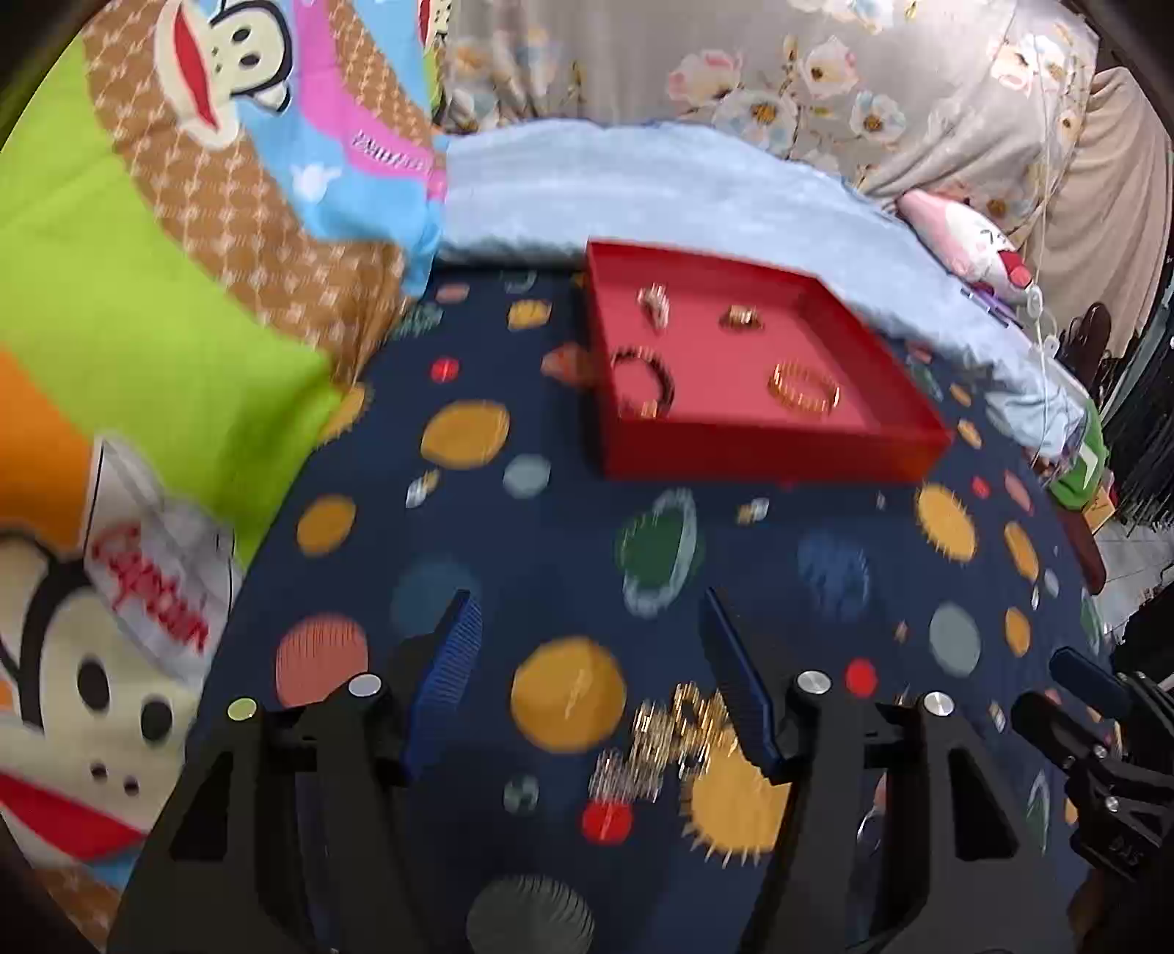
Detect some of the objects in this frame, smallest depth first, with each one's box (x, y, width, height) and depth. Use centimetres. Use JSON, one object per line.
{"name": "gold ring", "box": [768, 362, 72, 54], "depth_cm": 31.0}
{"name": "gold ring", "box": [720, 305, 43, 25], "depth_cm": 36.6}
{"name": "red box", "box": [588, 240, 363, 242], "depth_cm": 37.1}
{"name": "light blue blanket", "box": [439, 120, 645, 339], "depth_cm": 45.4}

